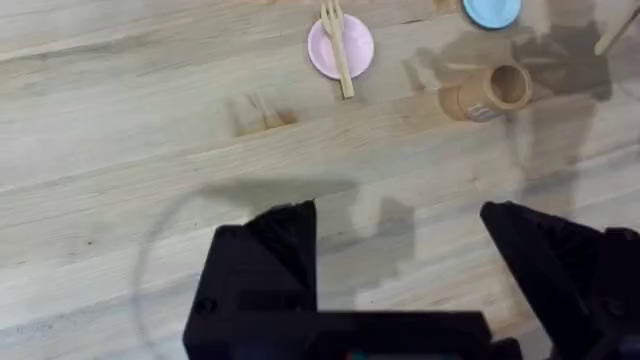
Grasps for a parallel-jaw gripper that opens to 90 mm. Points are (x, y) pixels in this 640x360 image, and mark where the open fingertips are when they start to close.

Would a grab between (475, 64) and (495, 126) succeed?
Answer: Yes

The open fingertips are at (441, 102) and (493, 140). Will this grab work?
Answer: No

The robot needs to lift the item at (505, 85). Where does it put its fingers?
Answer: [[477, 63], [507, 122]]

